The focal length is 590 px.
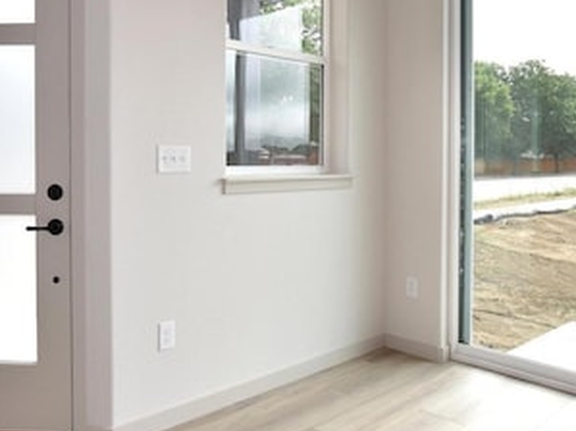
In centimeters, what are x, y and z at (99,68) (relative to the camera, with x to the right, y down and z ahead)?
(-80, -62, 239)

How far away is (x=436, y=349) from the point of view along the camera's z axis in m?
3.62

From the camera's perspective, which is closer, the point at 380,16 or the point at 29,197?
the point at 29,197

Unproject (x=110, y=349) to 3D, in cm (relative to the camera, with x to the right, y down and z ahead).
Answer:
(-75, 56, 248)

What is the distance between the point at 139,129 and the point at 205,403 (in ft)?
4.38

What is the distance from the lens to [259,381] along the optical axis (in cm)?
309

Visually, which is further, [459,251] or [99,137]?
[459,251]

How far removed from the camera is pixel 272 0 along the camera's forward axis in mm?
3241

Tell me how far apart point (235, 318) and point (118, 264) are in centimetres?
74

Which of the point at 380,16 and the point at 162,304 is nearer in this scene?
the point at 162,304

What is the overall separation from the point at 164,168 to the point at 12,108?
0.69 meters

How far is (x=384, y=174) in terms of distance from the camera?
379 centimetres

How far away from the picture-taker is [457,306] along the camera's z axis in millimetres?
3613

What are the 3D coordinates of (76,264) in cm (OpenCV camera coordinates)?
(-90, 20, 247)

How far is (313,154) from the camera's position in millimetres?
3530

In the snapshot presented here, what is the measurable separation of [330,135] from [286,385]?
1479 millimetres

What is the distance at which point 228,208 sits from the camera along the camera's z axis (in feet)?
9.54

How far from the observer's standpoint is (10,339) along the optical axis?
2522mm

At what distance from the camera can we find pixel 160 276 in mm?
2648

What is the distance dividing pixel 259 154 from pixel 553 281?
1.76m

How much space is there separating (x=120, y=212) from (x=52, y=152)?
0.38m
